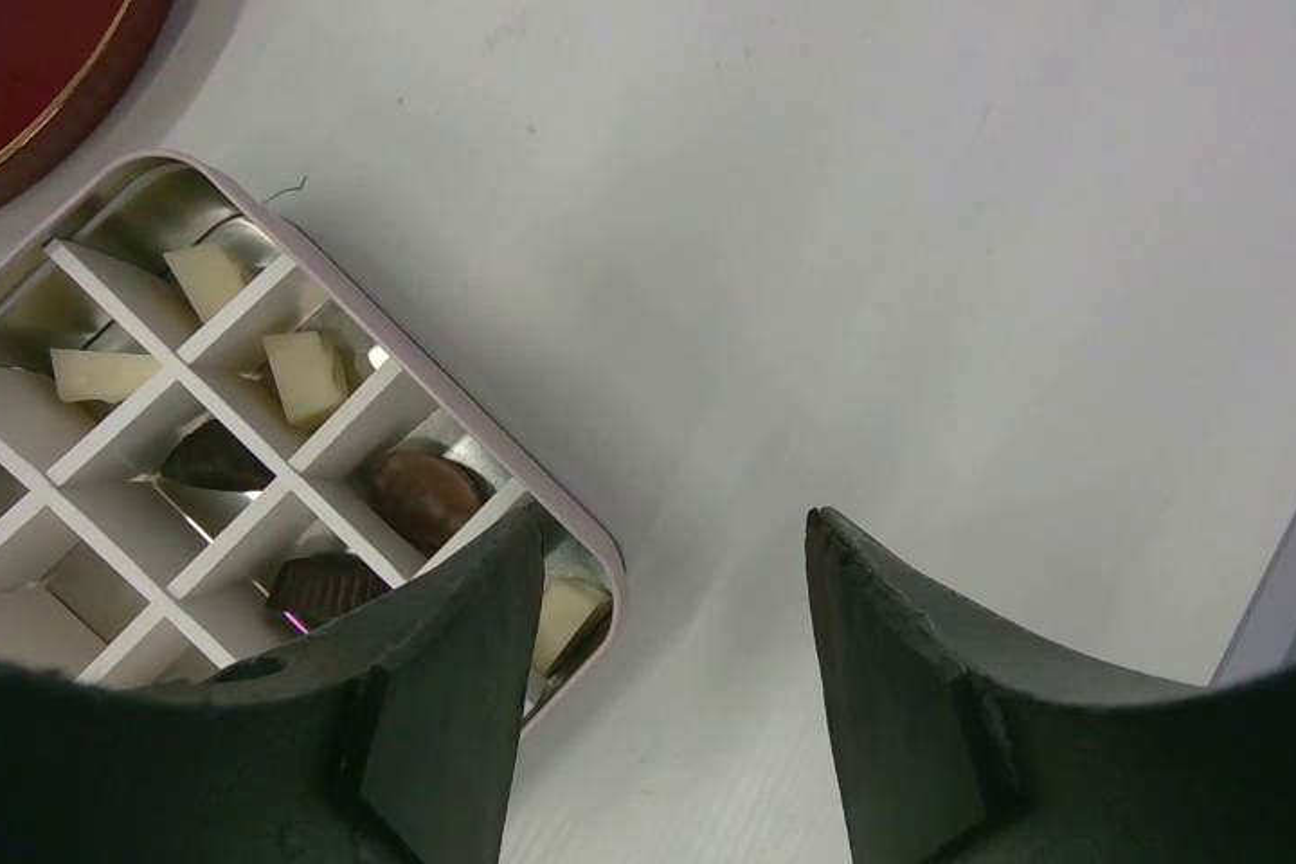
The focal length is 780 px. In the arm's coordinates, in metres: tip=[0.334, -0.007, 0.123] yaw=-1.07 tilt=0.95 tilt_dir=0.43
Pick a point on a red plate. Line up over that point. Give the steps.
Red plate: pixel (29, 62)
Where the gripper would land: (643, 504)
Error right in the image ≈ -0.198 m
Error up in the image ≈ 0.143 m
Image right, in the arm's axes = (cos(yaw), sin(yaw)) = (cos(-1.07), sin(-1.07)) = (0.480, -0.877)
Image up, in the arm's axes = (-sin(yaw), cos(yaw)) = (0.877, 0.480)
Move = error right × image right + error up × image up = -0.198 × (0.480, -0.877) + 0.143 × (0.877, 0.480) = (0.030, 0.242) m
New position = tip + move = (0.334, -0.007) + (0.030, 0.242) = (0.364, 0.235) m
Distance to move = √(0.030² + 0.242²) = 0.244 m
Lined up before moving (within 0.02 m)? 0.244 ≥ 0.02, so no
